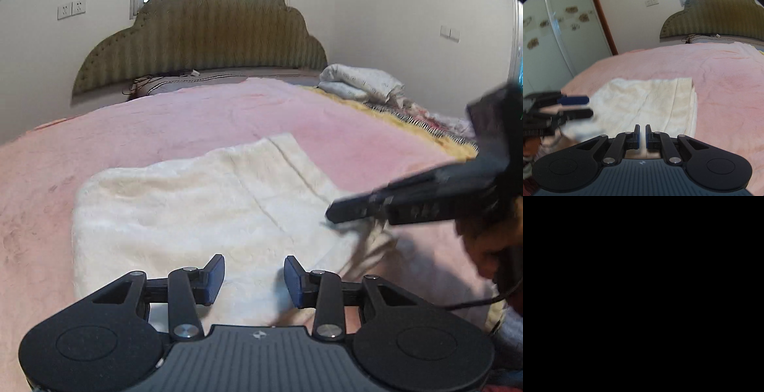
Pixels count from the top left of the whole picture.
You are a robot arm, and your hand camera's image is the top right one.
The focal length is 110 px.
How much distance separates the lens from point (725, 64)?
1.049ft

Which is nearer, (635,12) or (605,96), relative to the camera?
(605,96)

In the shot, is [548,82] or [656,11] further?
[656,11]

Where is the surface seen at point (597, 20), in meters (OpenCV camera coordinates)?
(-0.687, -1.215, 1.246)

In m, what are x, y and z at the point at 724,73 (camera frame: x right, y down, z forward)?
(0.254, -0.087, 0.277)

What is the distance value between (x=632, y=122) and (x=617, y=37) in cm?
168.7

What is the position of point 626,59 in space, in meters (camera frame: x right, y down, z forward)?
(-0.103, -0.254, 0.645)

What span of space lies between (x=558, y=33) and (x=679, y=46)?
3.876 ft

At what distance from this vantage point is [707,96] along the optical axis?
0.754 feet

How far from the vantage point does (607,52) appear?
5.091 feet

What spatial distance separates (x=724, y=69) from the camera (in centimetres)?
29.3

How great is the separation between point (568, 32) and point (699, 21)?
1516mm

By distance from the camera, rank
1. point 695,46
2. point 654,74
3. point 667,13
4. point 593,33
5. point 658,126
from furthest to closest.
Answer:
point 593,33
point 667,13
point 695,46
point 654,74
point 658,126

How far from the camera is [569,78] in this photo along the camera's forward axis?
38.26 inches

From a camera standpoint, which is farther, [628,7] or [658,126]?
[628,7]

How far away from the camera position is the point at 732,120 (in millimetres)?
158

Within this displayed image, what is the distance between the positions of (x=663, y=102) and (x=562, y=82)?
1109 millimetres

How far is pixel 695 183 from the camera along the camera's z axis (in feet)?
0.130

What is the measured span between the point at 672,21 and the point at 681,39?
0.885 ft

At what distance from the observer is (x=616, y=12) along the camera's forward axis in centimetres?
120.8

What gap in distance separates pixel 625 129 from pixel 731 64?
16.97 inches

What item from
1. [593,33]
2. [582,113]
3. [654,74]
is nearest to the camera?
[582,113]

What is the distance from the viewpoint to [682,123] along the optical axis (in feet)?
0.501
